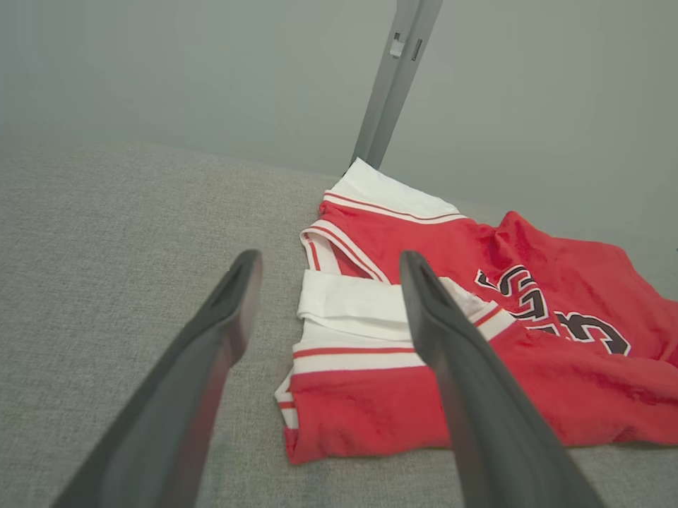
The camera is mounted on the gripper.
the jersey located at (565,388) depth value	22.2 cm
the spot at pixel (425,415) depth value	18.9 cm
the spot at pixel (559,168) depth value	78.4 cm
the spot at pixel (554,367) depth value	22.6 cm
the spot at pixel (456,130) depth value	70.4 cm
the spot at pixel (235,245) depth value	26.5 cm
